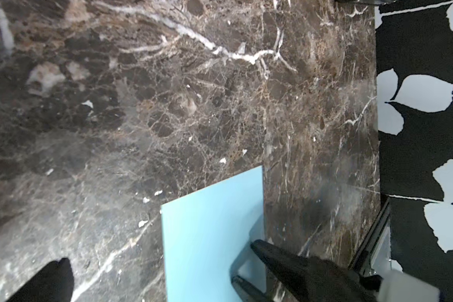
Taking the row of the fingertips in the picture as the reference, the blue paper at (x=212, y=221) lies above it.
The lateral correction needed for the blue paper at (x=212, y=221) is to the right.
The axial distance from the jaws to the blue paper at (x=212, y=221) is 0.08 m.
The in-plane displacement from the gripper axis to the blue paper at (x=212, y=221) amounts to 0.02 m to the right and 0.06 m down.
